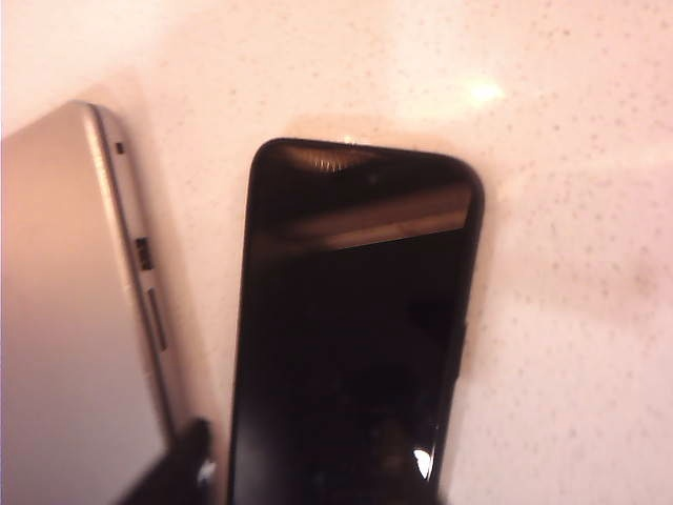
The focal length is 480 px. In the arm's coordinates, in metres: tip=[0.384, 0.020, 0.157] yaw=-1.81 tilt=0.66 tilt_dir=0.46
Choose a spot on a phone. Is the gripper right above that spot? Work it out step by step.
Phone: at (351, 327)
Going straight down, the gripper lands at: (400, 362)
Offset right in the image ≈ -0.016 m
Offset up in the image ≈ 0.008 m
Image right, in the arm's axes = (cos(yaw), sin(yaw)) = (cos(-1.81), sin(-1.81)) = (-0.237, -0.972)
Image up, in the arm's axes = (-sin(yaw), cos(yaw)) = (0.972, -0.237)
Move = offset right × image right + offset up × image up = -0.016 × (-0.237, -0.972) + 0.008 × (0.972, -0.237) = (0.012, 0.014) m
Goal = tip + move = (0.384, 0.020) + (0.012, 0.014) = (0.396, 0.034) m
Distance to move = √(0.012² + 0.014²) = 0.018 m
Lined up (within 0.02 m)? 0.018 < 0.02, so yes
